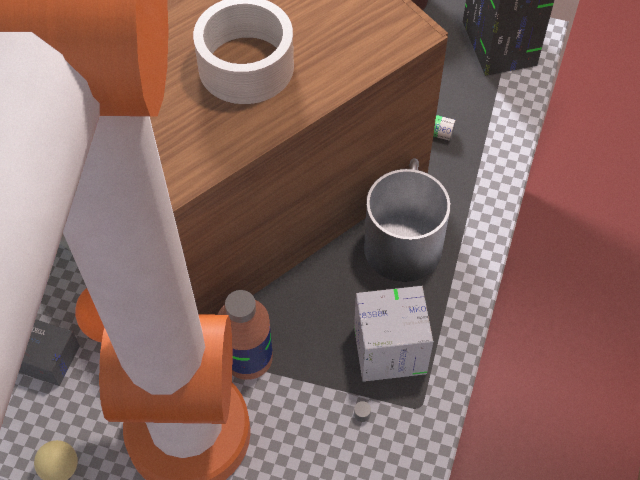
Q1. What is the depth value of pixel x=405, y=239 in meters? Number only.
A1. 1.12

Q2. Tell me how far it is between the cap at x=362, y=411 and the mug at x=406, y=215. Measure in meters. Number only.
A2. 0.26

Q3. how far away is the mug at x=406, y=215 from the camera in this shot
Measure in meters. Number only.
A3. 1.24

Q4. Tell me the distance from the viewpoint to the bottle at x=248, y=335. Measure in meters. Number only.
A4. 1.06

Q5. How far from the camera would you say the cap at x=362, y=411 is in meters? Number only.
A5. 1.11

